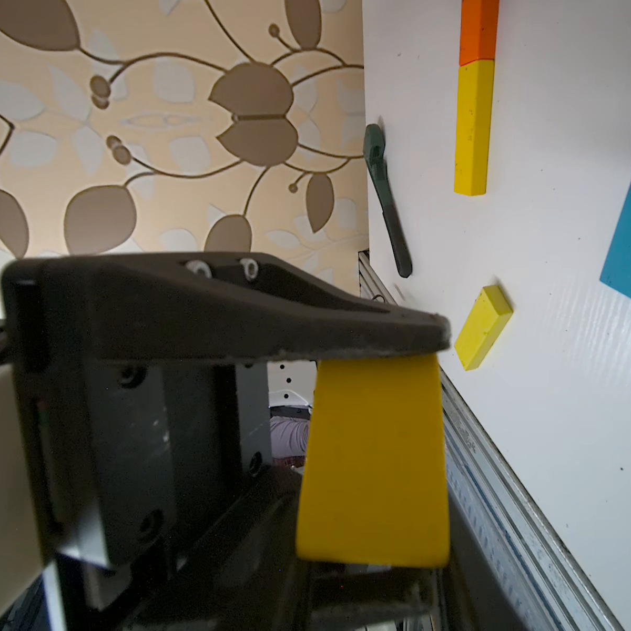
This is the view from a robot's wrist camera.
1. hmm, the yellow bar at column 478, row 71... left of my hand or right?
I'm going with right.
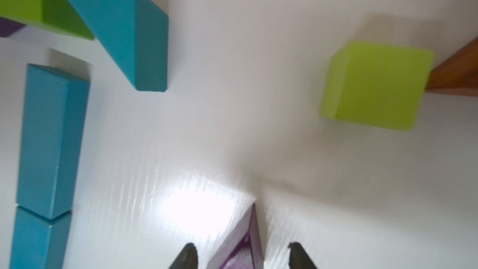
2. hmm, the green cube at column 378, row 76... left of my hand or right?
I'm going with right.
